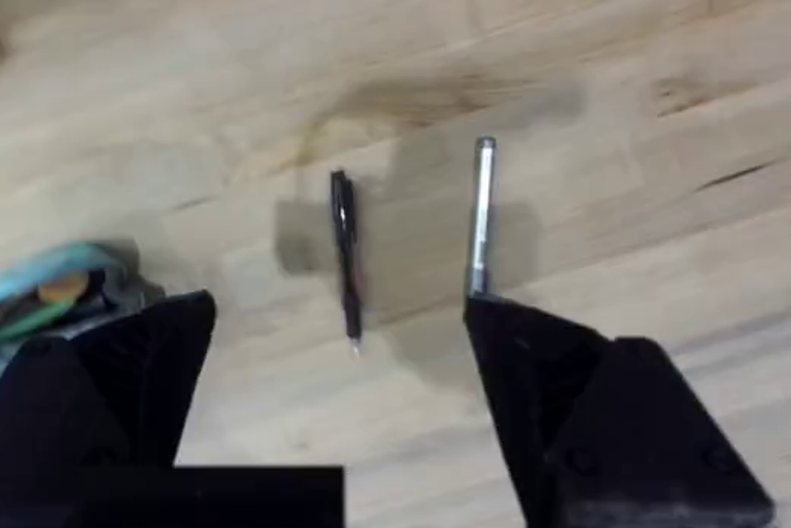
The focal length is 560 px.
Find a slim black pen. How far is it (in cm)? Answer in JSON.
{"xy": [344, 260], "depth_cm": 42.8}
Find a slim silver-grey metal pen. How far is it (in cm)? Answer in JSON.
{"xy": [481, 213], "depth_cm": 41.5}
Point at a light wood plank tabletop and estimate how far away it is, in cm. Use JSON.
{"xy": [694, 198], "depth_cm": 41.4}
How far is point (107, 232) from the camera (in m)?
0.438
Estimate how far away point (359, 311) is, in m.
0.434
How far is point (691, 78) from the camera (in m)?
0.402
